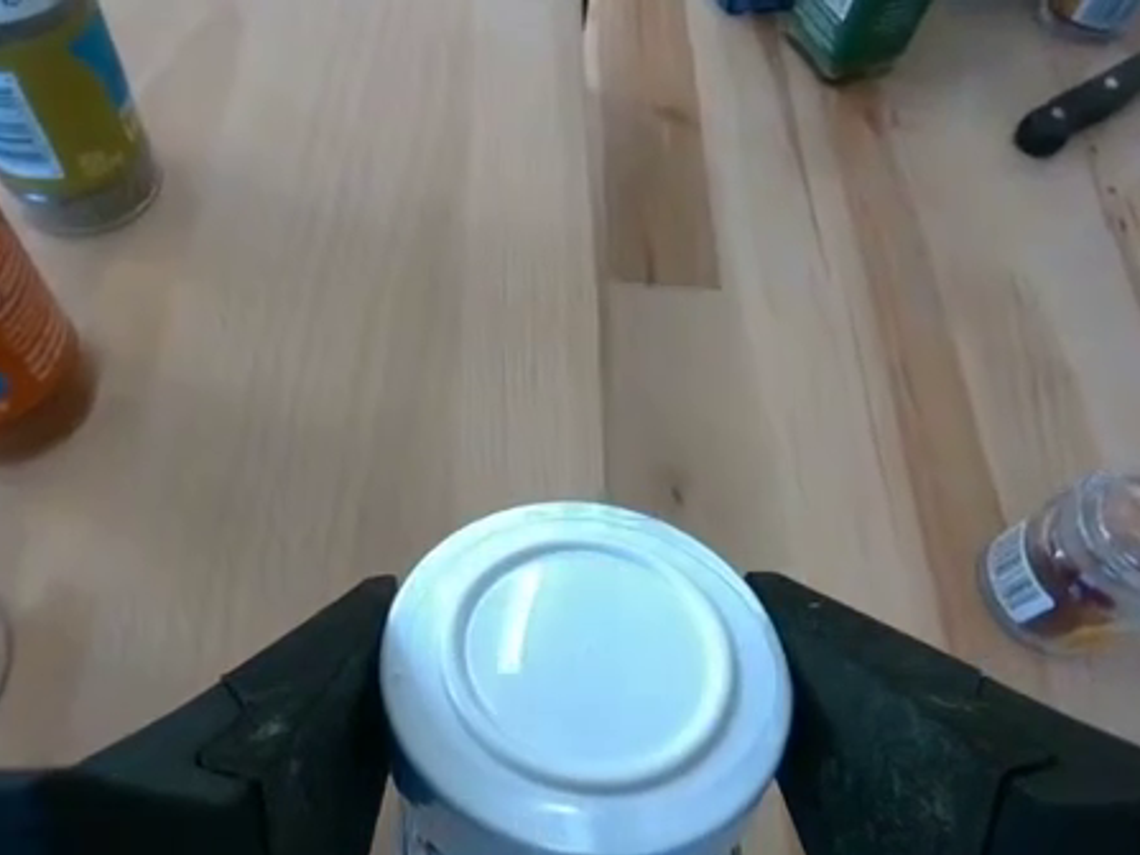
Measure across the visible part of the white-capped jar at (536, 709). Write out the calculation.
Physical size: about 4.2 cm
Opposite edges: (386, 709), (791, 709)
Size in pixels = 791 - 386 = 405 px
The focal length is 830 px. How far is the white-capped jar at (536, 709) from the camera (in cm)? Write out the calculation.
Distance from the camera = focal length * physical size / size in pixels = 830 * 4.2 / 405 = 8.6 cm
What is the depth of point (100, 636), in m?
0.194
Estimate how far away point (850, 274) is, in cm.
32.1
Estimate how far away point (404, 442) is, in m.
0.224
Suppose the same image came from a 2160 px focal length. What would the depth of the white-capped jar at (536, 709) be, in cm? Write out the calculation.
Distance from the camera = focal length * physical size / size in pixels = 2160 * 4.2 / 405 = 22.4 cm
